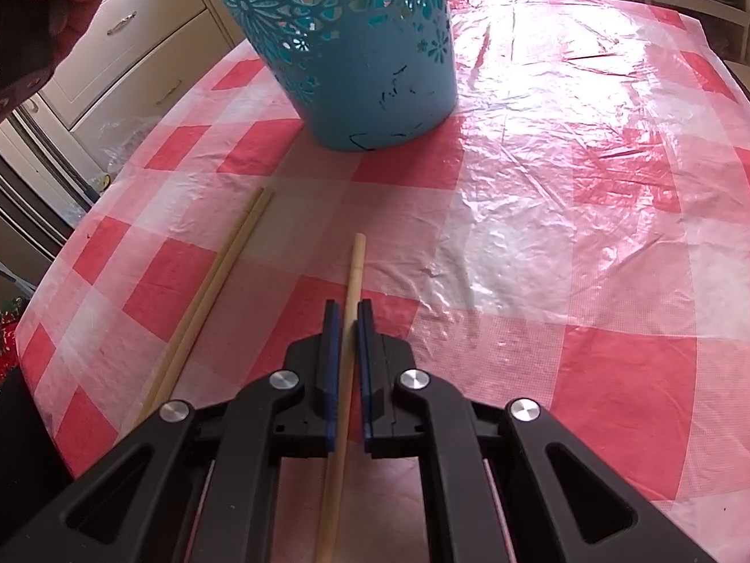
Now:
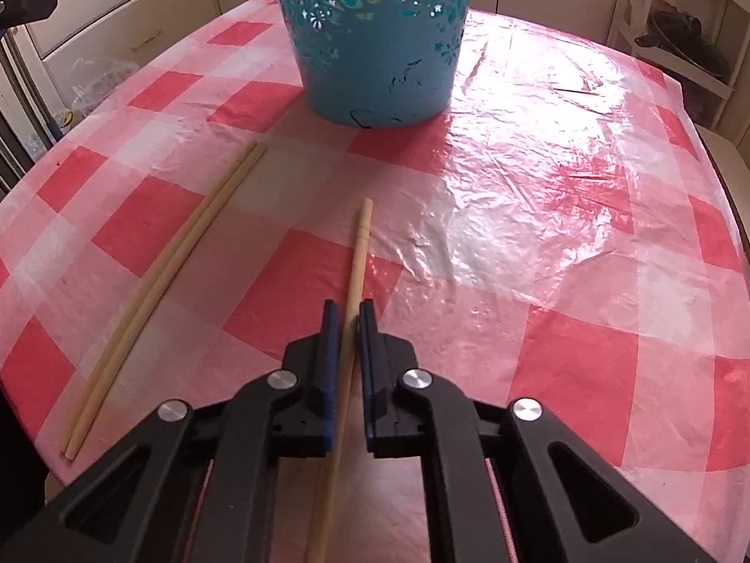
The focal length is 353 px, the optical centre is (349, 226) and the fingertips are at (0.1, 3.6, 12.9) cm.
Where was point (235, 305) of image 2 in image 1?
[253, 362]
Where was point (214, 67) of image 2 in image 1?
[220, 114]
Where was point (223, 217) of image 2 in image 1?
[236, 272]
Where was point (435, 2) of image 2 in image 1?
out of view
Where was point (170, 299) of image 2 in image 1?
[194, 361]
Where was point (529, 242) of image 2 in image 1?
[560, 249]
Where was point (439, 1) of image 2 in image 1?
out of view
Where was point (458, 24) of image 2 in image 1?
[439, 17]
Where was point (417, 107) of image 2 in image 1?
[419, 117]
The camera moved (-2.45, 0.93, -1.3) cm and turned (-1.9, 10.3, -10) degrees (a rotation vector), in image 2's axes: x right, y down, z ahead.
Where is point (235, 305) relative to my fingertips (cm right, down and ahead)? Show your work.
In image 1: (253, 362)
Lens distortion: small
Without the rotation = (253, 362) rotated by (1.9, -10.3, 10) degrees = (159, 333)
Shift in x = 159 − 235 = -76 px
Pixels from centre = 159 − 349 = -190 px
Depth = (focal length × move right − pixels from centre × move ahead) ÷ shift = (353 × (-2.45) − (-190) × (-1.3)) ÷ (-76) = (-864.85 − 247) ÷ (-76) = -1111.85 ÷ (-76) = 14.6 cm
Right of the camera ≈ -5.0 cm
Down from the camera ≈ 3.5 cm
From the fingertips = (right, down, depth) − fingertips = (-5.0, 3.5, 14.6) − (0.1, 3.6, 12.9) = (-5.1, -0.1, 1.7) cm
Is that point where the fingertips would close? no
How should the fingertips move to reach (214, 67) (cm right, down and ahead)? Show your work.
In image 1: (220, 114)
Lens distortion: too large to triangulate
Depth ≈ 27.6 cm
Right of the camera ≈ -12.1 cm
Down from the camera ≈ -14.2 cm
From the fingertips = (right, down, depth) − fingertips = (-12.1, -14.2, 27.6) − (0.1, 3.6, 12.9) = (-12.2, -17.8, 14.7) cm
Is that point where the fingertips would close? no
